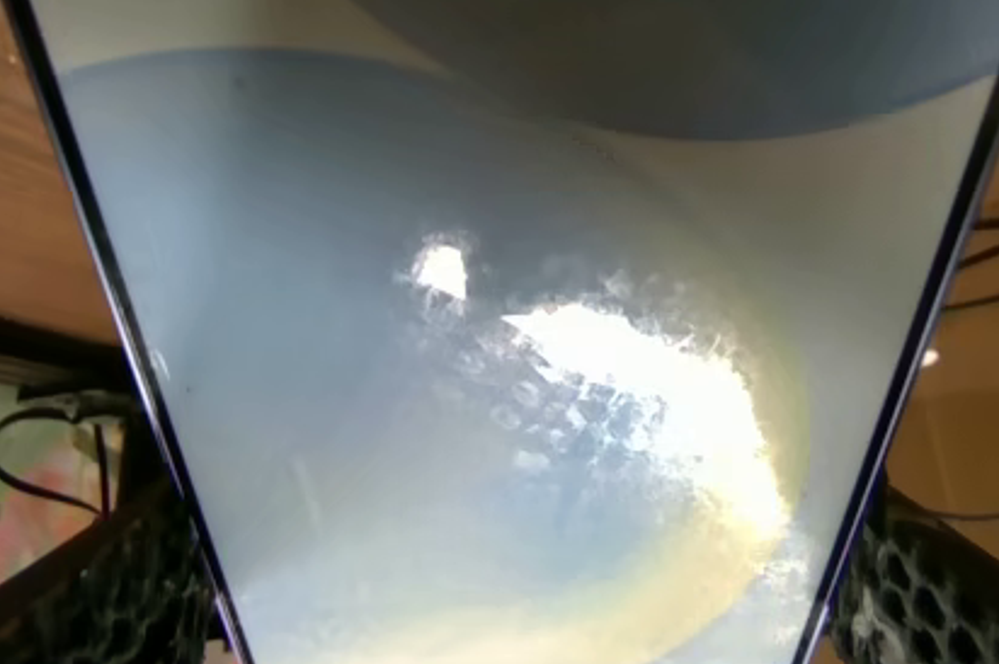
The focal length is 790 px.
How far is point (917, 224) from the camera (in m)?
0.066
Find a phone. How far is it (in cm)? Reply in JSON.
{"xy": [524, 90], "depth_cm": 6.0}
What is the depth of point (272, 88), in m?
0.060
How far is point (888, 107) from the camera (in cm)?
6.0
